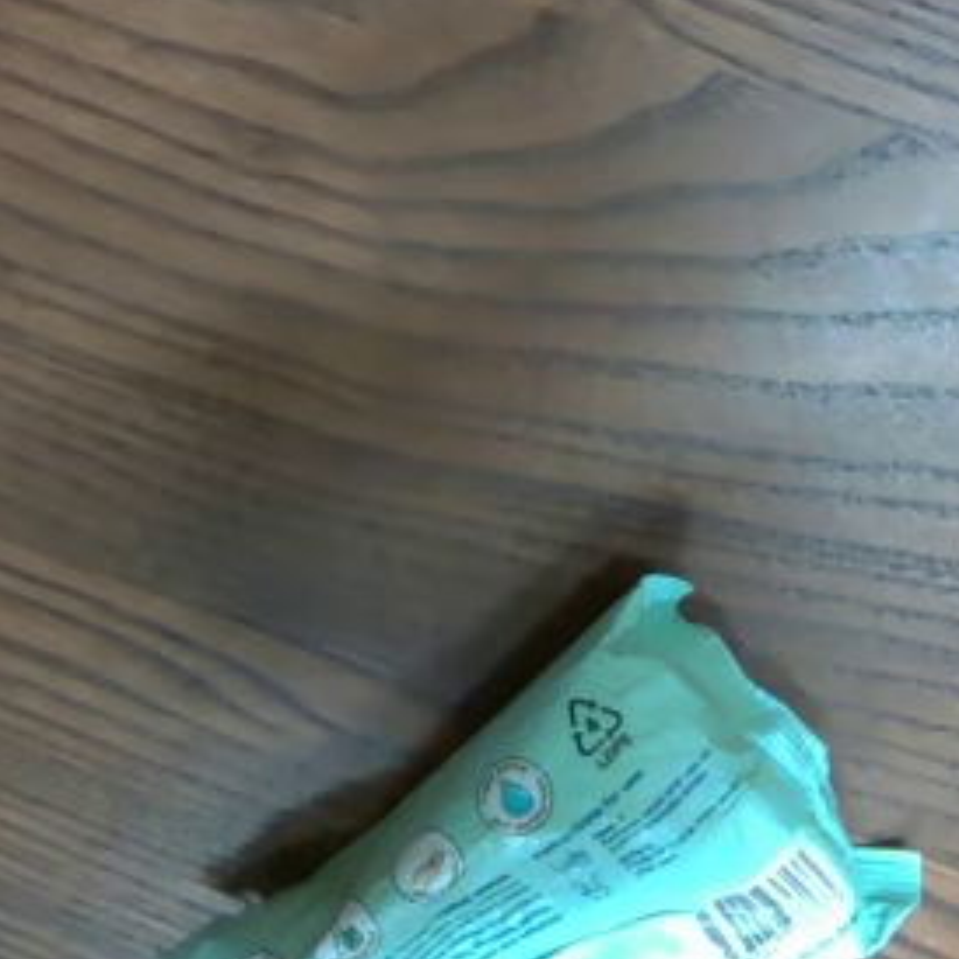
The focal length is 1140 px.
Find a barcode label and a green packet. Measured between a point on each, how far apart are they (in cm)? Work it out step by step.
Barcode label: pixel (789, 911), depth ≈ 19.7 cm
Green packet: pixel (610, 887), depth ≈ 19.3 cm
Offset in the image plane ≈ 3.2 cm
Depth offset = 19.7 - 19.3 = 0.4 cm
Total distance = √(offset in the image plane² + depth offset²) = √(3.2² + 0.4²) = 3.2 cm
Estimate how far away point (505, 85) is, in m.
0.19
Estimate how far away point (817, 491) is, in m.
0.20
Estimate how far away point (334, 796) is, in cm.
22.3
